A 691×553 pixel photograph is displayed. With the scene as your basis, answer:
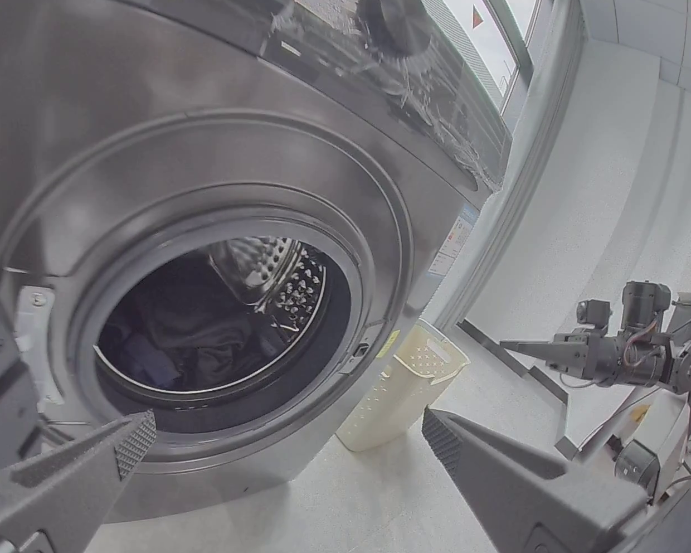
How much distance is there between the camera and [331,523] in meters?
0.57

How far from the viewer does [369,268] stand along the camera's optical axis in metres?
0.33

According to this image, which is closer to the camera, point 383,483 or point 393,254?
point 393,254

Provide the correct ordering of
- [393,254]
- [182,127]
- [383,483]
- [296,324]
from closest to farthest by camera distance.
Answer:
[182,127] → [393,254] → [296,324] → [383,483]

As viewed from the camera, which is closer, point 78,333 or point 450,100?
point 78,333

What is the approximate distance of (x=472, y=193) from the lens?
36.2 cm

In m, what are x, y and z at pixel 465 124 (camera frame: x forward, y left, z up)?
(0.276, -0.129, 0.154)

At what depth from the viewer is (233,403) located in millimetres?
381

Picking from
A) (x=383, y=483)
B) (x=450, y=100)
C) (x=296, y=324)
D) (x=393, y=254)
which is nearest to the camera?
(x=450, y=100)

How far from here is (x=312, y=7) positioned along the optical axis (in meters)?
0.13

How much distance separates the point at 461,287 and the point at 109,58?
6.991 ft

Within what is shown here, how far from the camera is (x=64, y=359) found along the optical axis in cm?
15.5

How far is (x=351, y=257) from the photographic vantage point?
29.3 cm

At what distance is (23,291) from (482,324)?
8.926ft

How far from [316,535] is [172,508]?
1.079 ft

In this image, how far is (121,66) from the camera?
9.7 centimetres

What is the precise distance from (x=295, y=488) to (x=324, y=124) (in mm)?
767

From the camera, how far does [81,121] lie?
0.320 ft

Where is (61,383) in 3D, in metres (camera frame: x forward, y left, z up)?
(0.161, 0.232, -0.095)

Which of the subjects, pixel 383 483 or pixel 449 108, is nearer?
pixel 449 108

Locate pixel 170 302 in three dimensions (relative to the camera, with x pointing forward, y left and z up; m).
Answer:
(0.378, 0.258, -0.041)

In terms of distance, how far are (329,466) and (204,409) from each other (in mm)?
527

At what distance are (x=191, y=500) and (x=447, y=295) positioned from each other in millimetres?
1864
